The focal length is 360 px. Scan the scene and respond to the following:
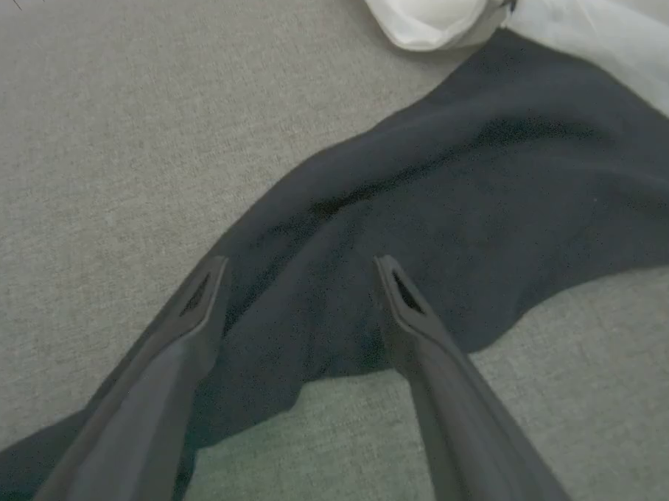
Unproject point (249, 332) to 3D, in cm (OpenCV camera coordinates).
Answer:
(-3.1, 3.0, 12.7)

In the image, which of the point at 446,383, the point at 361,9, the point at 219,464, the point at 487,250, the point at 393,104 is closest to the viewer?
the point at 446,383

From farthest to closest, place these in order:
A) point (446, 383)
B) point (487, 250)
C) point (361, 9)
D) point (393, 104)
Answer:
point (361, 9)
point (393, 104)
point (487, 250)
point (446, 383)

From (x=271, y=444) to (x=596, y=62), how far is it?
0.213 m

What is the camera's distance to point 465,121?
152 mm

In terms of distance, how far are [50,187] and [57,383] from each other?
0.306 feet

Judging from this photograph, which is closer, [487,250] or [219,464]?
[219,464]

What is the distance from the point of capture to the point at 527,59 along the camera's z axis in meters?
0.171

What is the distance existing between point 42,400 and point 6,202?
100 mm

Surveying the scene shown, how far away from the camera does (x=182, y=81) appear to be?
0.585 feet

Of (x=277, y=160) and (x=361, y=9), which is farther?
(x=361, y=9)

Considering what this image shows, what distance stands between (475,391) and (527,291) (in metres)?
0.084

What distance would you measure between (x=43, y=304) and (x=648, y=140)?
0.849 feet

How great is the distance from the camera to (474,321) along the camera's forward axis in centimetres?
13.5

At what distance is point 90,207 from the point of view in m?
0.150

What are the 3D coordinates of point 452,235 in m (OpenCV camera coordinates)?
(0.045, -0.006, 0.145)

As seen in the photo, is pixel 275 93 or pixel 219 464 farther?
pixel 275 93

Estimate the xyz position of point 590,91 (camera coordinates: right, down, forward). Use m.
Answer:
(0.107, -0.067, 0.160)

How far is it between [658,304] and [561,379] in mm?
46

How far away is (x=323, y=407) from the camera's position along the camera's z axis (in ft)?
0.407

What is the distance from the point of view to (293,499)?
0.115m

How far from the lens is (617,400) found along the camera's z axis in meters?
0.127

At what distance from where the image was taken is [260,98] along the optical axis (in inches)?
6.72
